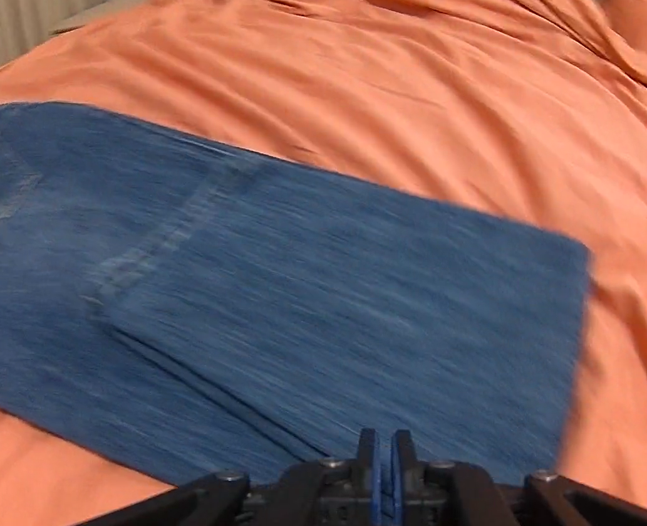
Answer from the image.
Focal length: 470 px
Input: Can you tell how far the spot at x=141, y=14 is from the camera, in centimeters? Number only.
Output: 80.6
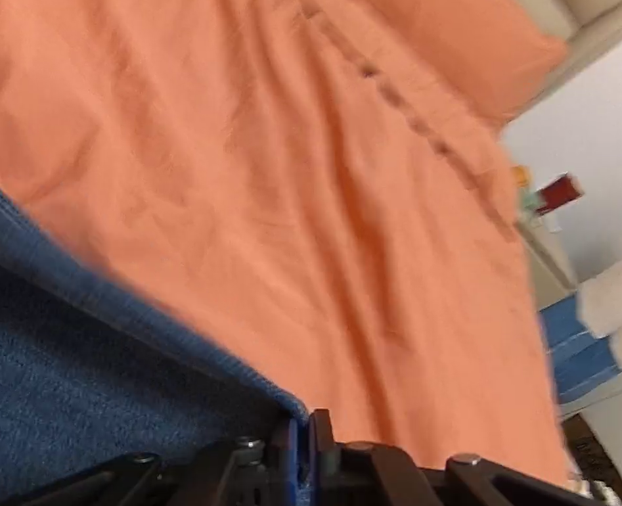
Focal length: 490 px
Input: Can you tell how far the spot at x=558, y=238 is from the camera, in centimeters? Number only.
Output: 150.1
